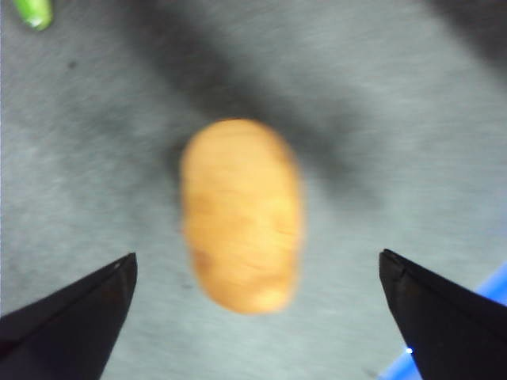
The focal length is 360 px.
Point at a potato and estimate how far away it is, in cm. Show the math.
Position in the image: (242, 214)
Endpoints: (238, 119), (248, 313)
Span in the image = sqrt((248 - 238)**2 + (313 - 119)**2) = 194 px
Physical span ~ 8.7 cm
Depth = focal length * physical span / span in the image = 360 * 8.7 / 194 = 16.1 cm
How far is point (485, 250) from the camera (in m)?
0.21
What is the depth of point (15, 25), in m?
0.21
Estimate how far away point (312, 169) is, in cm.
20.6
